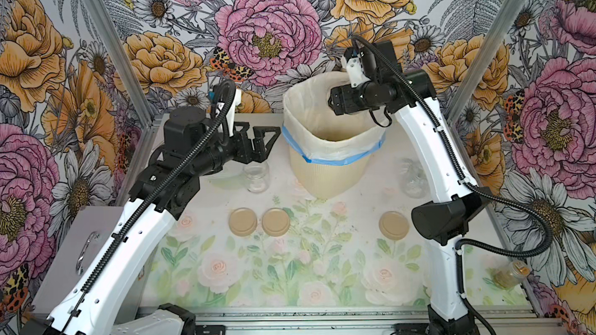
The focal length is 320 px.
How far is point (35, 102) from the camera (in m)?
0.716
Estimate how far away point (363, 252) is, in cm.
89.5
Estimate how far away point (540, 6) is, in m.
0.843
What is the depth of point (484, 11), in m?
0.962
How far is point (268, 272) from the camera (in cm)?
86.3
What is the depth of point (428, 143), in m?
0.548
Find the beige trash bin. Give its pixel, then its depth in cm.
(319, 180), 84.9 cm
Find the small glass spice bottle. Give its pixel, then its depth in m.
(510, 273), 0.789 m
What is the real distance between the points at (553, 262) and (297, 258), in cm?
65.1
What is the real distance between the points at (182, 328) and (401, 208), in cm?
68.5
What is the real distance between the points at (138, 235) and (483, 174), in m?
1.091
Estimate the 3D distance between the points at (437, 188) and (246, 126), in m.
0.402
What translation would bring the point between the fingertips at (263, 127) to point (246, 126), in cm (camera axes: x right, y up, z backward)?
-3.9, 0.3, -2.5
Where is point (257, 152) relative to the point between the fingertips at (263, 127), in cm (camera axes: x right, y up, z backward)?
-0.4, -5.1, 8.5
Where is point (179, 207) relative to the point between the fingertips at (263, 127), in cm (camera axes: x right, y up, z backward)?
-11.7, -13.5, 18.6
